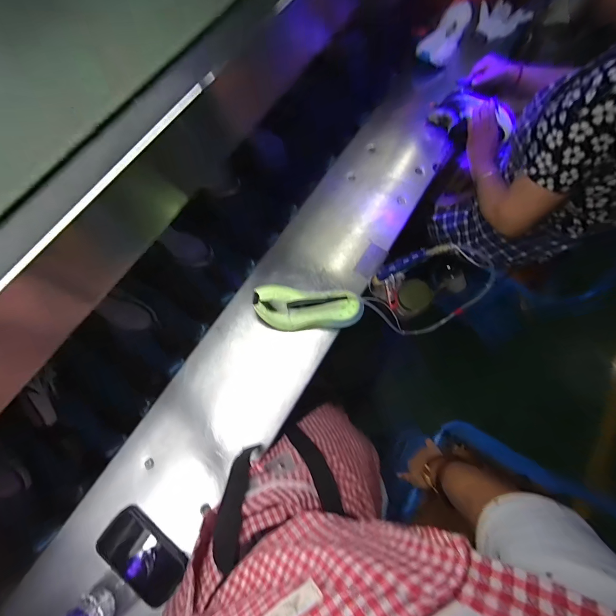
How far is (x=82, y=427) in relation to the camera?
0.640 m

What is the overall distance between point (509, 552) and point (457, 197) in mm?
898

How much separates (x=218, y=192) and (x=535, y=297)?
1.040 metres

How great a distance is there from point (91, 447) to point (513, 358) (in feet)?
4.612

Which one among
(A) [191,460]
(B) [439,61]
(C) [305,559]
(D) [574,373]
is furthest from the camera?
(D) [574,373]

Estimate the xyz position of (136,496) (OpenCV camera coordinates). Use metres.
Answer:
(-0.314, 0.345, 0.562)

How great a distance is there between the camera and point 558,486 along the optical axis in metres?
0.638

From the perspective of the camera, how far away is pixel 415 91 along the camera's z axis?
2.789ft

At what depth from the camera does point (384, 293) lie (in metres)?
0.738

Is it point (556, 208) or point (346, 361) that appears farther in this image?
point (346, 361)

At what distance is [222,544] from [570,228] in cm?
88.5

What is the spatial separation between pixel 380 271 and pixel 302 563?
51.7cm

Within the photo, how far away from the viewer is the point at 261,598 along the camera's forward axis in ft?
0.771

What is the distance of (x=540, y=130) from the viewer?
0.568 metres

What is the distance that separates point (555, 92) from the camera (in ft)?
1.937

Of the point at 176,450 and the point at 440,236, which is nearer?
the point at 176,450

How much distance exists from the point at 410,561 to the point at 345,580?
0.049 metres

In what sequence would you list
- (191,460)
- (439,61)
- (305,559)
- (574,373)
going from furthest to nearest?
(574,373), (439,61), (191,460), (305,559)

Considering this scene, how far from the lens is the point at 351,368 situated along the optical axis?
1.174 metres

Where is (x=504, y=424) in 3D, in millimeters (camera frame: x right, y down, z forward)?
(713, 423, 1114)

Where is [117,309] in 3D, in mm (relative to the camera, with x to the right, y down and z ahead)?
(-432, 4, 697)

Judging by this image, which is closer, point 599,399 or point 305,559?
point 305,559

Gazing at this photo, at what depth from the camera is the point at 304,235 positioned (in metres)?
0.740
